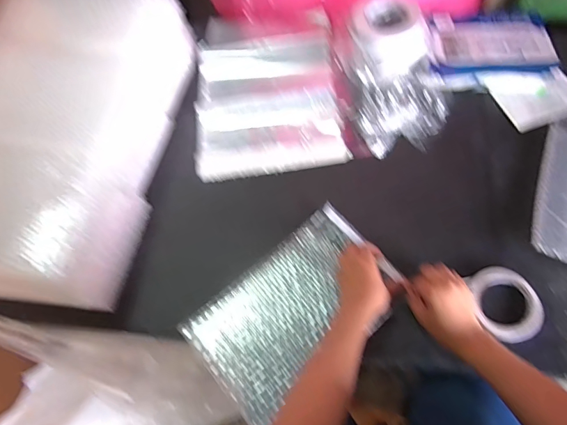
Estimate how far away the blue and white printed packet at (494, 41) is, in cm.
77.4
